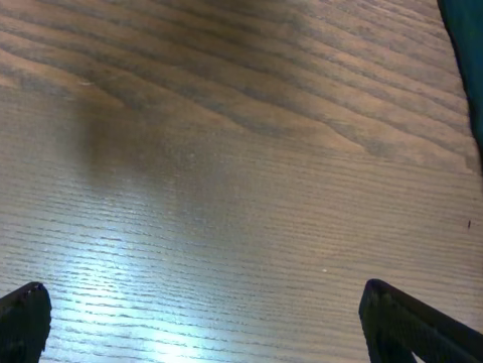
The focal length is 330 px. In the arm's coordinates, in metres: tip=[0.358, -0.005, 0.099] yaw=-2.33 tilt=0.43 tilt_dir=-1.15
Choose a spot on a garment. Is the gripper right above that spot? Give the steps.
Garment: pixel (481, 21)
Going straight down, the gripper lands at: (166, 226)
Gap right in the picture ≈ 0.214 m
Gap up in the picture ≈ 0.138 m
Picture right, in the arm's axes = (cos(yaw), sin(yaw)) = (cos(-2.33), sin(-2.33)) = (-0.688, -0.725)
Picture up, in the arm's axes = (-sin(yaw), cos(yaw)) = (0.725, -0.688)
Move = gap right * picture right + gap up * picture up = 0.214 * (-0.688, -0.725) + 0.138 * (0.725, -0.688) = (-0.047, -0.250) m
Target = tip + move = (0.358, -0.005) + (-0.047, -0.250) = (0.311, -0.255) m
Length of the move = sqrt((-0.047)^2 + (-0.250)^2) = 0.254 m
Lined up (within 0.02 m)? 0.254 >= 0.02, so no
